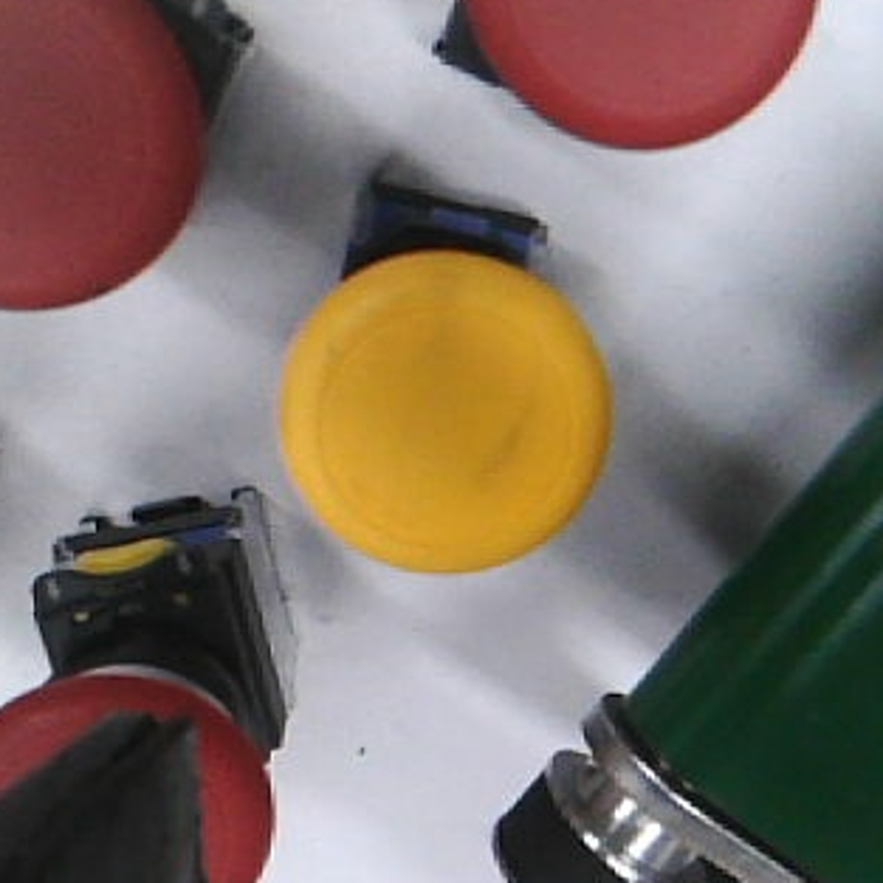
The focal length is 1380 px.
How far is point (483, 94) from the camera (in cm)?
21.8
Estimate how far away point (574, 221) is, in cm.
22.5
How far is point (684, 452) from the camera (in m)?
0.238
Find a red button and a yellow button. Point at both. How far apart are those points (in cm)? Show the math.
Red button: at (1, 105), depth ≈ 14.1 cm
Yellow button: at (447, 410), depth ≈ 15.7 cm
Gap in the image plane ≈ 5.3 cm
Depth gap = 15.7 - 14.1 = 1.6 cm
Straight-line distance = sqrt(gap in the image plane^2 + depth gap^2) = sqrt(5.3^2 + 1.6^2) = 5.5 cm
